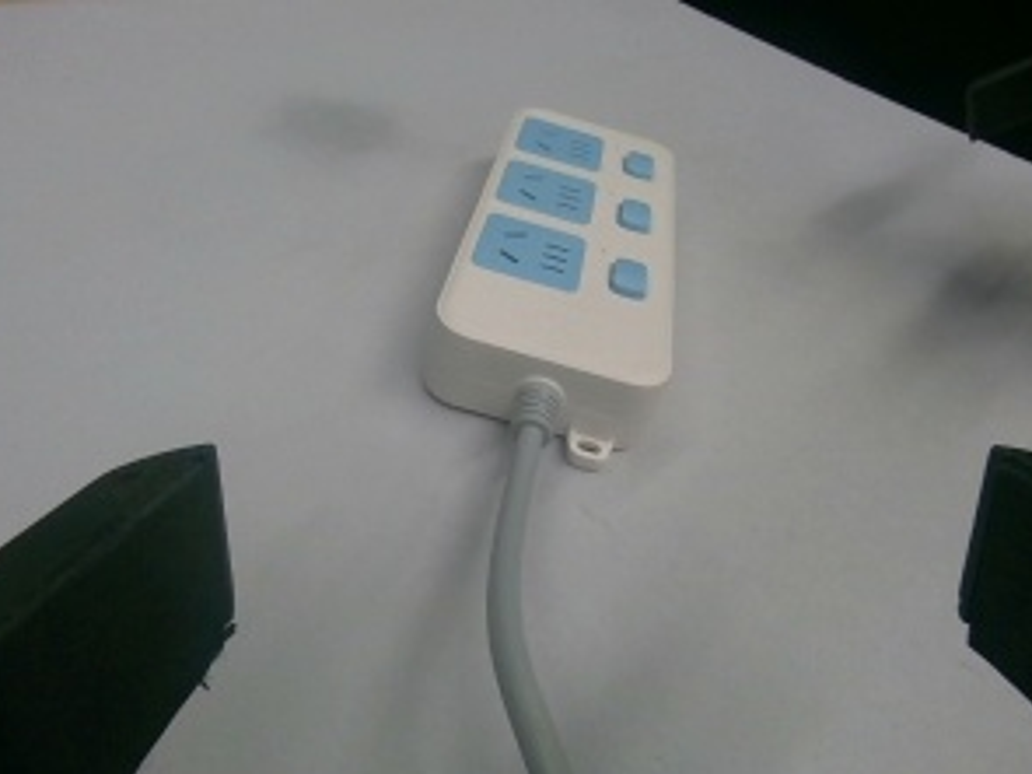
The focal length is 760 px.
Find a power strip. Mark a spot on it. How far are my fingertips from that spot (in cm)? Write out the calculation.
Where the fingertips would meet: at (589, 471), depth ≈ 11.4 cm
Power strip: at (557, 288), depth ≈ 23.4 cm
Forward = object depth - fingertip depth = 23.4 - 11.4 = 12.0 cm
Right of the fingertips ≈ 0.1 cm
Down from the fingertips ≈ -4.8 cm
Straight-line distance = √(forward² + right² + down²) = √(12.0² + 0.1² + (-4.8)²) = 12.9 cm
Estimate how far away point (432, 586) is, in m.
0.19
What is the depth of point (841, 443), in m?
0.26
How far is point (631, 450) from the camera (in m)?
0.23
